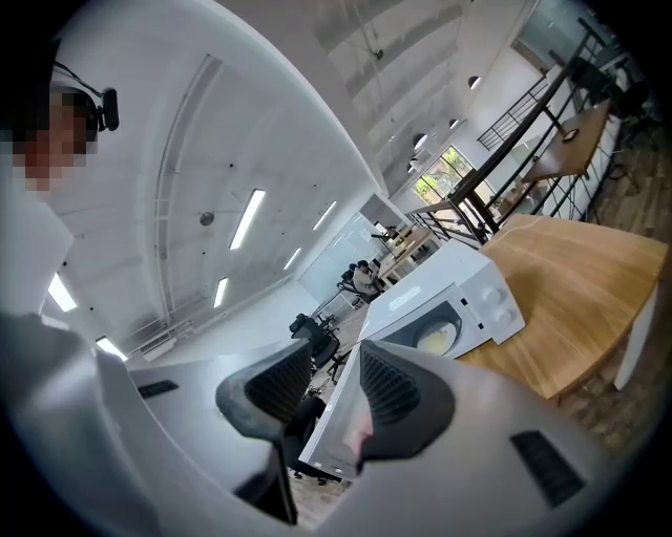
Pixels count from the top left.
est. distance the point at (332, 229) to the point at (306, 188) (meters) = 2.0
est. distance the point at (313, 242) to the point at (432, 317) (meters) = 5.8
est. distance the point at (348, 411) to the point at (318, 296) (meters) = 5.9
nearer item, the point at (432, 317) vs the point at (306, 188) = point at (432, 317)
